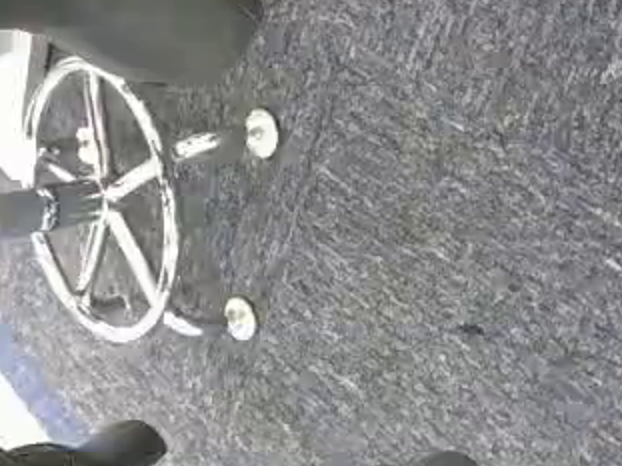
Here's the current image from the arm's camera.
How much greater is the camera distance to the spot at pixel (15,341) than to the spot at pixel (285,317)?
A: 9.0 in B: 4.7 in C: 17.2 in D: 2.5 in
C
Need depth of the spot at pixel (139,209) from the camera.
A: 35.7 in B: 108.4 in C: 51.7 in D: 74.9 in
A
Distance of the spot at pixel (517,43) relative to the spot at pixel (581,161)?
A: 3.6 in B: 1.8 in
A
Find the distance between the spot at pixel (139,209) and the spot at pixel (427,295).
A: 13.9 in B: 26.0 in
A
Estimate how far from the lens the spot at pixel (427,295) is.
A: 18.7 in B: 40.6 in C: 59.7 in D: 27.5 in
D
